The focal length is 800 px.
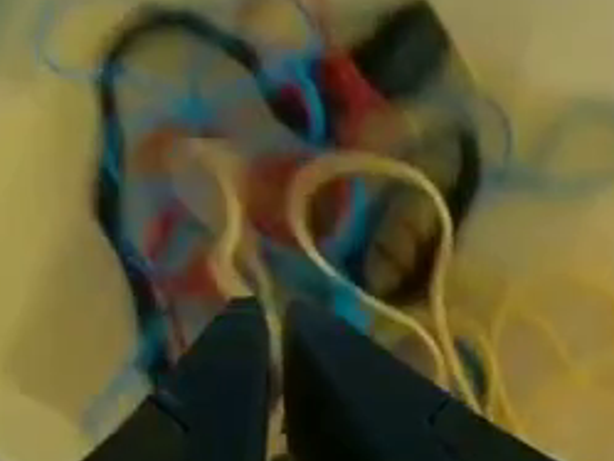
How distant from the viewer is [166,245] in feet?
0.827

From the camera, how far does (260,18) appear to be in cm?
28.7

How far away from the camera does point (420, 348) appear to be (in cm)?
23.9

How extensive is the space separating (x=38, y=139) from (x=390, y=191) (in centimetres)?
12.8

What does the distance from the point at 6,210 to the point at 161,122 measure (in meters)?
0.063

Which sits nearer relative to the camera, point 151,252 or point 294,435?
point 294,435

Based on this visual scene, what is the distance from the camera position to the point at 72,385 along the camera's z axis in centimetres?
25.1

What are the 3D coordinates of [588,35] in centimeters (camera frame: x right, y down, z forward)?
(9.2, -6.5, 27.6)

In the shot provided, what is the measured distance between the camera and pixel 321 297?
23.5 centimetres

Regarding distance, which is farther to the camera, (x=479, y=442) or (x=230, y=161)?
(x=230, y=161)

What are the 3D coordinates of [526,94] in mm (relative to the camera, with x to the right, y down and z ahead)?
(71, -45, 270)

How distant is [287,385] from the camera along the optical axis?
95mm

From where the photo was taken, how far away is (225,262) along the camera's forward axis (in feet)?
0.797

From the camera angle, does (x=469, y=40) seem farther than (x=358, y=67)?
Yes

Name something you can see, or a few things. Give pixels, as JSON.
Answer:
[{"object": "pale yellow rubber band", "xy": [378, 232]}]

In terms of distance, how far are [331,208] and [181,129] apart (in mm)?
61

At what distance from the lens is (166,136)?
0.265m

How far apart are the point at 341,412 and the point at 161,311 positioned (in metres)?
0.179
